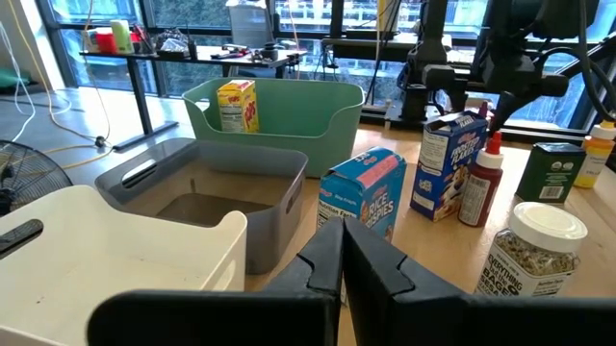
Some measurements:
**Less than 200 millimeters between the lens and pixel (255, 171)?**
Nope

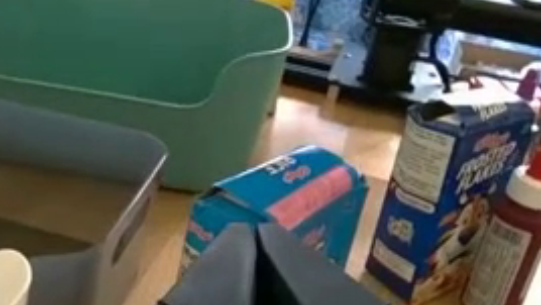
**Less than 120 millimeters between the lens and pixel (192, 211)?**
Nope

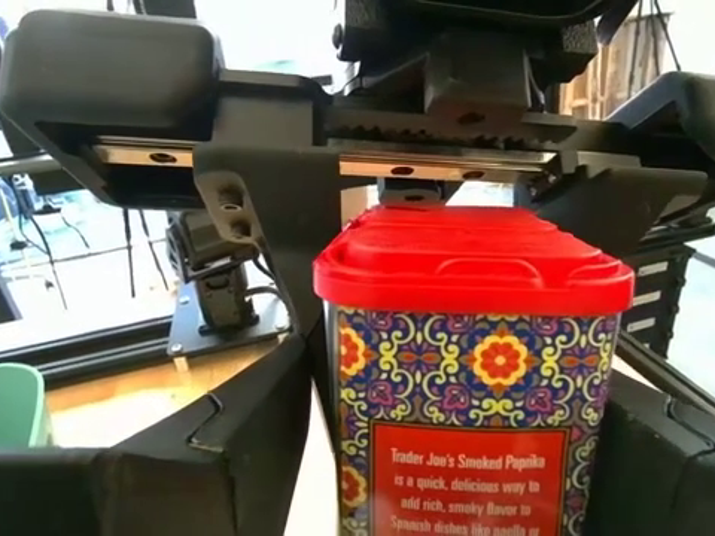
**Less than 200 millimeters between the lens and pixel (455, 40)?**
Yep

